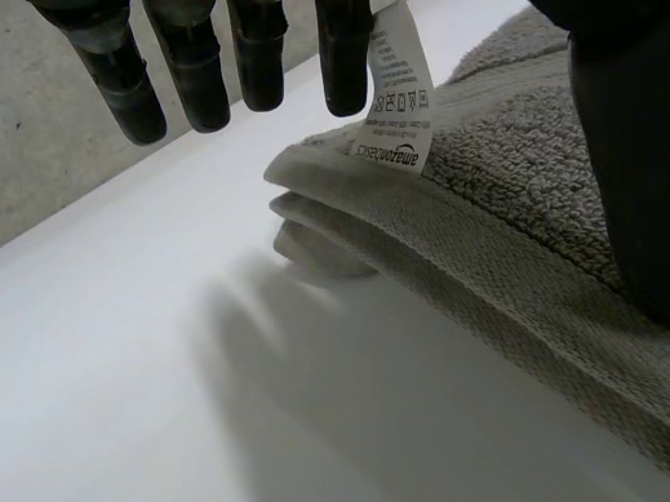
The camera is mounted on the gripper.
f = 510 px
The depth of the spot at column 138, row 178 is 23.9 in.
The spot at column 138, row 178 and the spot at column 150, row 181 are 1.2 in apart.
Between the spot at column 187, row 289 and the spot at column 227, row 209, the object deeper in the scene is the spot at column 227, row 209.
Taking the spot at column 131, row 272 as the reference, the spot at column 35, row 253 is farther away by 3.8 in.
